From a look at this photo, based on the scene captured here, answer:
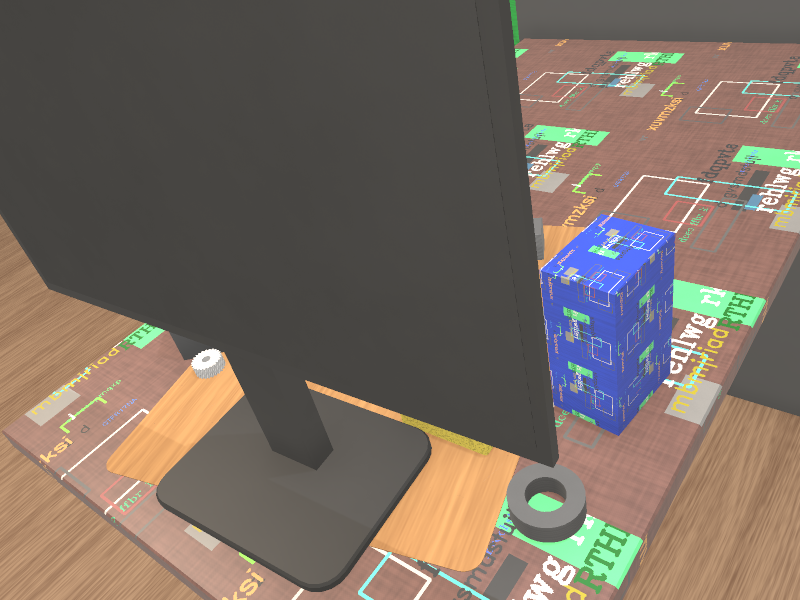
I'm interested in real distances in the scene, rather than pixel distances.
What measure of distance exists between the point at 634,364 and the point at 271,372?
29.2 centimetres

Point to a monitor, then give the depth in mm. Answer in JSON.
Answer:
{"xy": [293, 237], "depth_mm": 392}

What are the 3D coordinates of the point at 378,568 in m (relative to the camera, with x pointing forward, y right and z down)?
(0.533, -0.017, 0.208)

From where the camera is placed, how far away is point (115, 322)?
247.1 centimetres

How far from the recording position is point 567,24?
4.395 feet

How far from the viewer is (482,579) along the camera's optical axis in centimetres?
50.8

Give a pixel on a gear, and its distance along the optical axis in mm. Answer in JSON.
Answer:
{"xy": [208, 363], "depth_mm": 757}

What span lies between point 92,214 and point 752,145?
2.647ft

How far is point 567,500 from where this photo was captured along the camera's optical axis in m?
0.523

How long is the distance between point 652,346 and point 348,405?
283mm

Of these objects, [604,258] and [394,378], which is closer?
[394,378]

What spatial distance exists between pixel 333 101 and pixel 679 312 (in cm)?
49.7

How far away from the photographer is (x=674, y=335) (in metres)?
0.663

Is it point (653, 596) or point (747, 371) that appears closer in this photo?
point (653, 596)

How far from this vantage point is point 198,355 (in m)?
0.772

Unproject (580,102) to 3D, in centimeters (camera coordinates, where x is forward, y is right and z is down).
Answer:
(111.8, 29.3, -32.1)

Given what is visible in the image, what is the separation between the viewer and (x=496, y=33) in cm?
24.6

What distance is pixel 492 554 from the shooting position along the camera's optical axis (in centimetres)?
52.2

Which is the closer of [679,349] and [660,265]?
[660,265]
